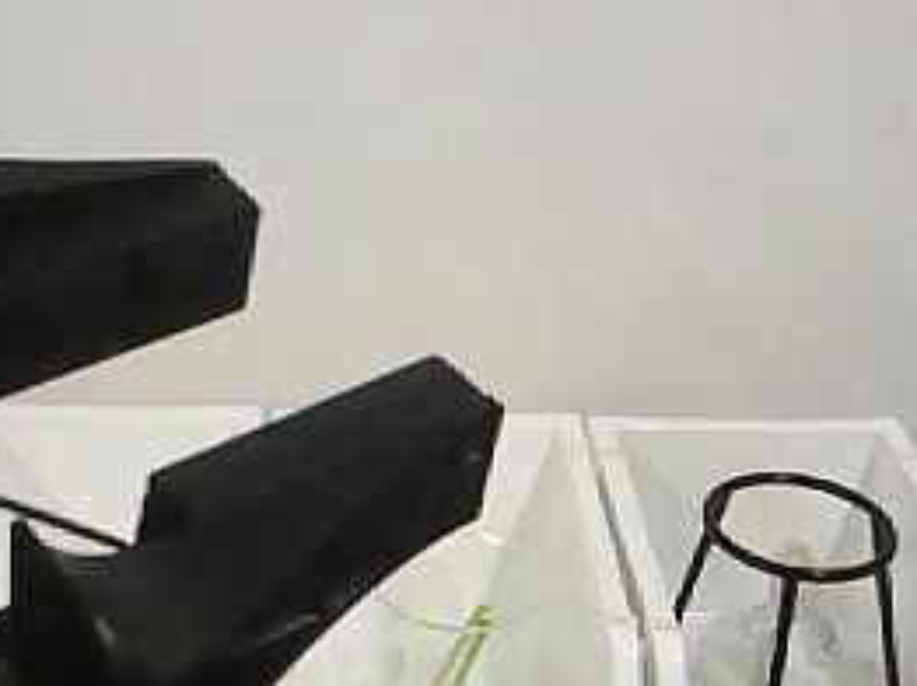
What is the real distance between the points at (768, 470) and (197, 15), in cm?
35.9
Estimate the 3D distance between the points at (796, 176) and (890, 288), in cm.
8.4
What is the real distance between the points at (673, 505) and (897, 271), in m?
0.174
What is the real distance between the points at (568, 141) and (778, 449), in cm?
18.4
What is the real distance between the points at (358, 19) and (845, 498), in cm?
33.9
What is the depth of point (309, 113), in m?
0.864
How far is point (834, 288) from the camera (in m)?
0.895
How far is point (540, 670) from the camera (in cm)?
83.4
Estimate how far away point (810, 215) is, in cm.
87.7
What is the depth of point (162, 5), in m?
0.841
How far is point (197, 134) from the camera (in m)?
0.866
